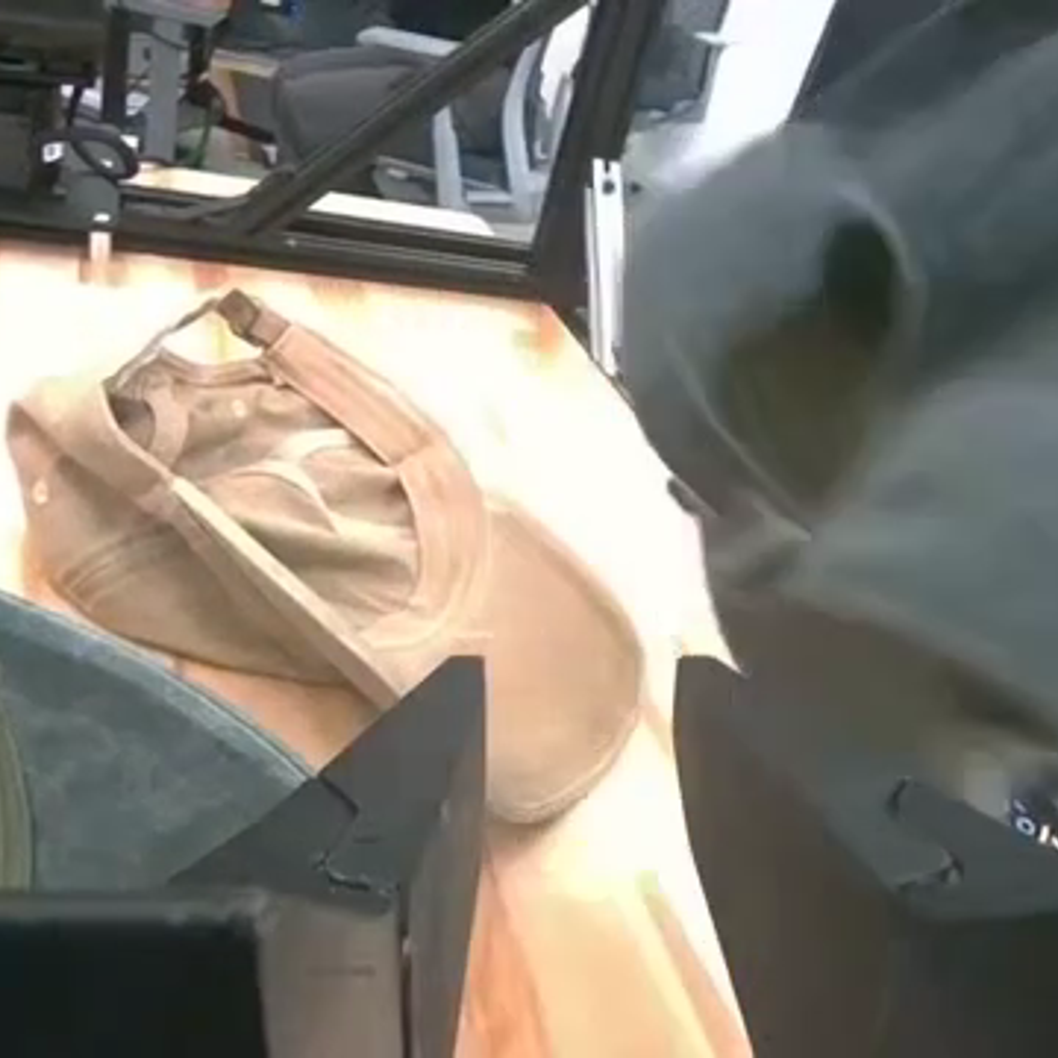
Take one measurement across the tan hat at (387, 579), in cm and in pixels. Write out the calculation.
True size ≈ 24.1 cm
Endpoints: (40, 385), (632, 717)
Apparent size = √((632 − 40)² + (717 − 385)²) = 679 px
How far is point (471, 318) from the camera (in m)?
0.656
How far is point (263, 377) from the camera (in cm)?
46.2
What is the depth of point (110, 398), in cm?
33.9
